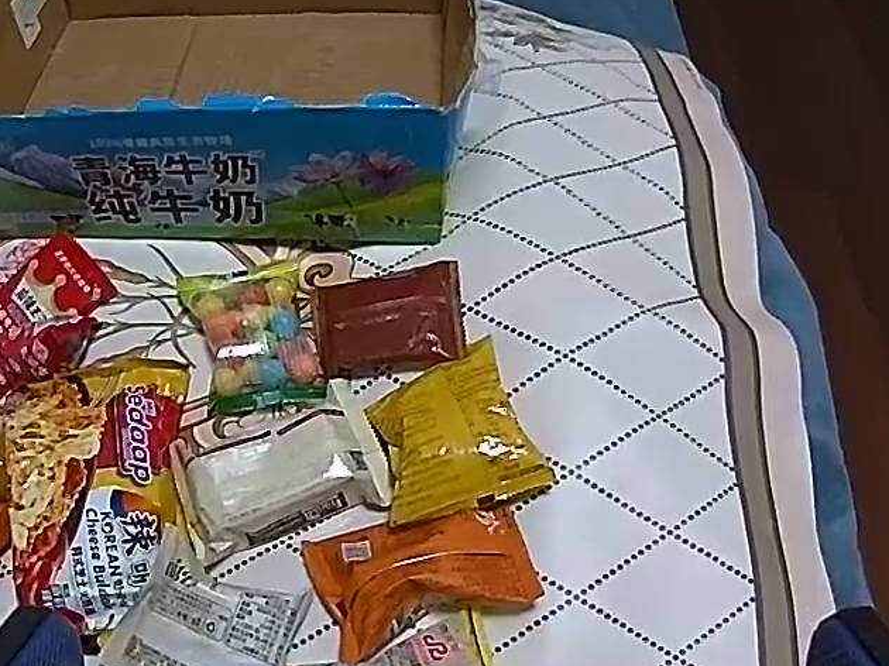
How far is the orange snack packet located at <376, 574> from me, looking through this camera?
a) 17 in
b) 35 in
a
5 in wide hole, the dark red packet located at <407, 319> pass or not
a) No
b) Yes
b
Which lies at a shorter distance from the camera: the dark red packet located at <407, 319> or the cardboard box located at <226, 65>?
a) the cardboard box
b) the dark red packet
b
What does the dark red packet located at <407, 319> measure lengthwise? Roughly is fine.
4 in.
Find the distance between the orange snack packet located at <376, 574> and the cardboard box located at <226, 65>.
a) 17 in
b) 10 in
a
